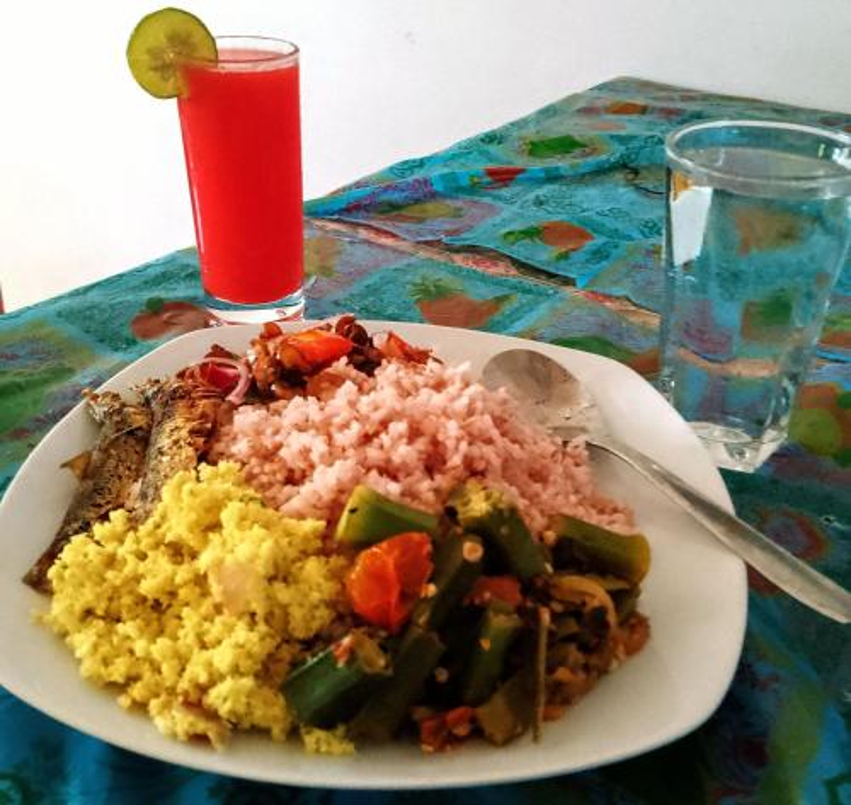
> What distance separates the chopped onion at x=234, y=365 from the camera (metres)? Number only.
0.604
> Can the hand, opened 0.022 metres, get around the sliced green bean at x=399, y=686? True or false?
True
> Calculate the distance from the tall drinking glass at x=247, y=176 to the lime slice at x=167, y=50. Answer in metres. Number only.
0.073
> The food on plate at x=349, y=552 width (metres)? Number only.
0.191
> Looking at the tall drinking glass at x=247, y=176, how wide is it (metres)? Number only.
0.054
